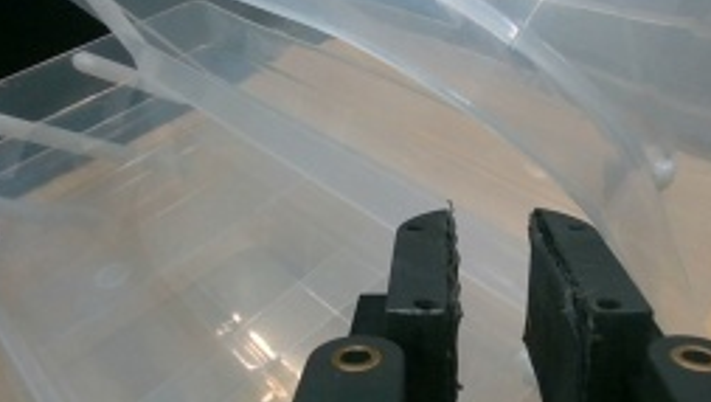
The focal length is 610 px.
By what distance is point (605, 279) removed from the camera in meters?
0.08

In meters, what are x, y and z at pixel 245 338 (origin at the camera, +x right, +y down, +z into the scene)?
(-0.066, 0.085, 0.384)

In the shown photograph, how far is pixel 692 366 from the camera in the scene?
2.55 inches

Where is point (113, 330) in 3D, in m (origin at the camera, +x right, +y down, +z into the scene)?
(-0.151, 0.082, 0.408)

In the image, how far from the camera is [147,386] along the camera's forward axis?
1.213 ft

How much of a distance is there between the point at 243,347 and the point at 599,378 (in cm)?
32.8

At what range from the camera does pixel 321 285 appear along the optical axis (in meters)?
0.40

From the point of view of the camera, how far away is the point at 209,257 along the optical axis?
446 millimetres

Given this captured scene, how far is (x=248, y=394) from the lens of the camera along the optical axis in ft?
1.15

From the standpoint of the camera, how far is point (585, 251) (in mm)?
89

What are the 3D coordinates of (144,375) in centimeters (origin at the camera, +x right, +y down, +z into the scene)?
(-12.2, 10.3, 37.6)

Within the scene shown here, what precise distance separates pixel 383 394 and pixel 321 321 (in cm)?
32.1

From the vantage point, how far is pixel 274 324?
1.270 ft

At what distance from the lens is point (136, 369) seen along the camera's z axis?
0.38m
